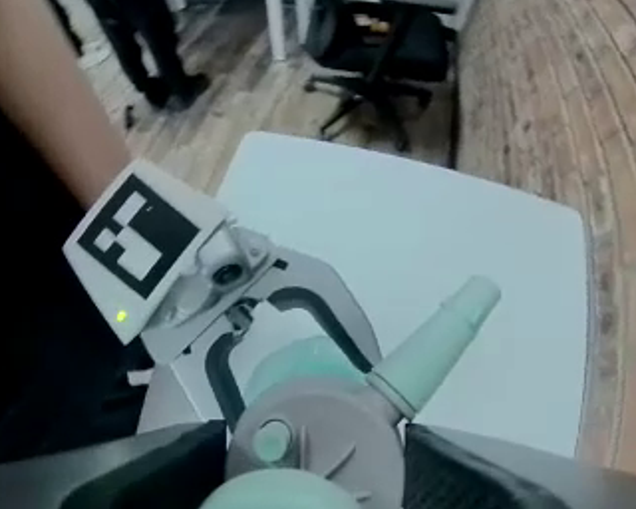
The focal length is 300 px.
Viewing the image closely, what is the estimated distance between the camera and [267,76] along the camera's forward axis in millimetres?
1616

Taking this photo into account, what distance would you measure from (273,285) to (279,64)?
6.253ft

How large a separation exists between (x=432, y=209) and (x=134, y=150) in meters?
1.63

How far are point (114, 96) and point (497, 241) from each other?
2263 millimetres

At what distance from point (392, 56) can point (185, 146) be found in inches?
41.81

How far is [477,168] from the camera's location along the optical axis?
993 mm

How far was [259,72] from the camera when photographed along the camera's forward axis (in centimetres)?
163.3

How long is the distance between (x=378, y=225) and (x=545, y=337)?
0.29 m

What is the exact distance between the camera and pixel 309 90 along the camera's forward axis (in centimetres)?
154.8

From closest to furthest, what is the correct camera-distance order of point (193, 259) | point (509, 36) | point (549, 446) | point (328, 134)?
point (193, 259)
point (549, 446)
point (509, 36)
point (328, 134)

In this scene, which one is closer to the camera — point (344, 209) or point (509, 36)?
point (344, 209)

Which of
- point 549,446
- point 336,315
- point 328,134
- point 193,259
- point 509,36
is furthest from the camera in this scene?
point 328,134

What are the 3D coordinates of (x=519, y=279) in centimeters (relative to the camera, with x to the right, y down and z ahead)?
(29.3, 3.2, 38.6)

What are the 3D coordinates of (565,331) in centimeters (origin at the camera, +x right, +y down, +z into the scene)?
(36.2, 10.4, 35.5)

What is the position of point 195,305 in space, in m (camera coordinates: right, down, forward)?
(-0.062, 0.025, 0.143)

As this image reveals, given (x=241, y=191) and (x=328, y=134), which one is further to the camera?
(x=328, y=134)

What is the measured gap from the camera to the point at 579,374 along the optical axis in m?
0.33

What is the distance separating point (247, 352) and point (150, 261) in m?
0.26

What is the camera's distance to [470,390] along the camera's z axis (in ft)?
1.10

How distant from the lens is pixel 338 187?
44.7 centimetres

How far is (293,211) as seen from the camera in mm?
433

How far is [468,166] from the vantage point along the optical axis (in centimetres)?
111.0

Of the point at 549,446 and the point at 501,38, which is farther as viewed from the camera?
the point at 501,38
